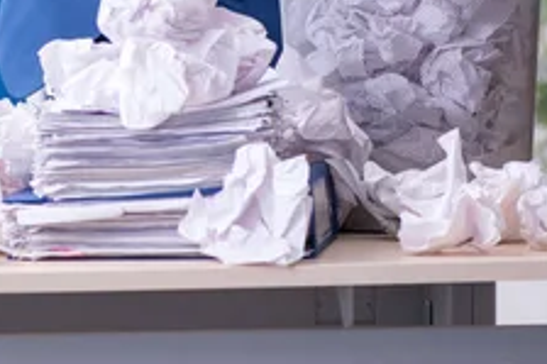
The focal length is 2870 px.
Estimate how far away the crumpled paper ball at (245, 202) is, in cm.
262.4
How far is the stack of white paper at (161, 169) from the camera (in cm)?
267.1
